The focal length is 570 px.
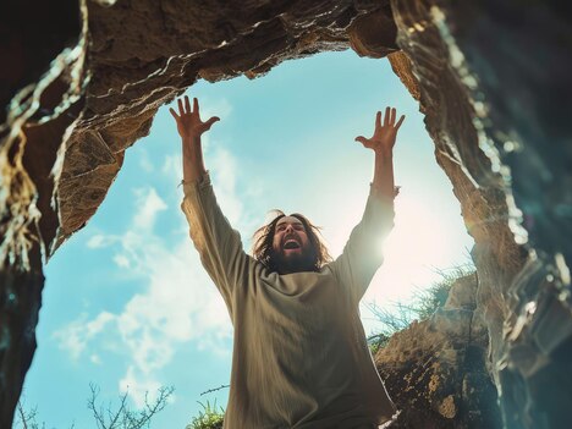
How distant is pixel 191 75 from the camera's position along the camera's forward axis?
4.31 meters

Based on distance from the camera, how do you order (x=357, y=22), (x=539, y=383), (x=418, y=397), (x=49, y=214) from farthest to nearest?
(x=418, y=397) → (x=357, y=22) → (x=49, y=214) → (x=539, y=383)

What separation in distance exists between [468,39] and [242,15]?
2058 mm

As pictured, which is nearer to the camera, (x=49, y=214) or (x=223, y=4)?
(x=49, y=214)

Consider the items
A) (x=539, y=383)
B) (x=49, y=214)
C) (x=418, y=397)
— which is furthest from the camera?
(x=418, y=397)

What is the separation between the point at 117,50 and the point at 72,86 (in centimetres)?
118

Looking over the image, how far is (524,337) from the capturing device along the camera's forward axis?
2.37 metres

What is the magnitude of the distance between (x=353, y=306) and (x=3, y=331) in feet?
6.92

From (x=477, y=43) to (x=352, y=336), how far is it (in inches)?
82.3

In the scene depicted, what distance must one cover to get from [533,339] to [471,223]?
2.01 metres

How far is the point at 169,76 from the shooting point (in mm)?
4178

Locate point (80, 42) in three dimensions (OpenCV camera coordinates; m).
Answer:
(-0.88, -0.73, 2.44)

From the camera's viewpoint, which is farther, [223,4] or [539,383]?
[223,4]

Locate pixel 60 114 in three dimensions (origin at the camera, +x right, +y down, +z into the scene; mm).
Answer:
(-1028, -457, 2612)

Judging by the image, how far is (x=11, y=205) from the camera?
2338 mm

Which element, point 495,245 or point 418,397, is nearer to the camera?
point 495,245

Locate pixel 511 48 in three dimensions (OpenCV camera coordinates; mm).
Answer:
(673, -496, 1687)

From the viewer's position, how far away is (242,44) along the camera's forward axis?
4.08 meters

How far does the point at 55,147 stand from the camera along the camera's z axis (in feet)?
8.88

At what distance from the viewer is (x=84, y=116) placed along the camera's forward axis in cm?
418

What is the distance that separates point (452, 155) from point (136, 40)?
208 cm

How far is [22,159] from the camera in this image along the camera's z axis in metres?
2.50

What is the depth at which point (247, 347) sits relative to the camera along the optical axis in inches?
139
